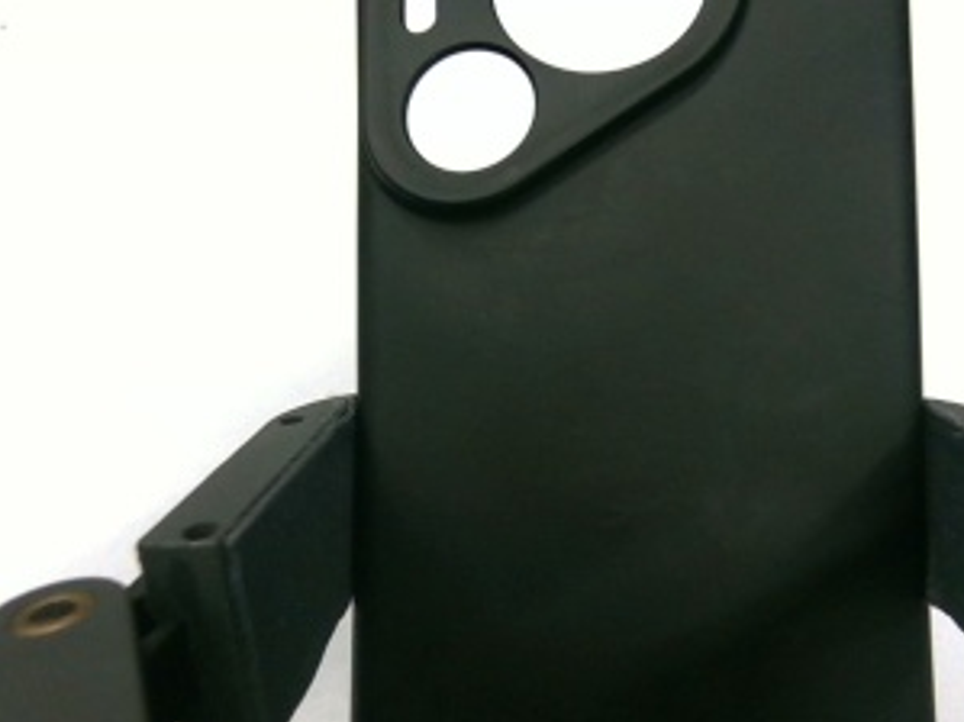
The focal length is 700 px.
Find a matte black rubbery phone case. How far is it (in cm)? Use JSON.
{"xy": [639, 610], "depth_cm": 8.7}
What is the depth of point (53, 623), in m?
0.060
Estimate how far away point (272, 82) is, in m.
0.261
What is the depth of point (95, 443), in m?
0.180
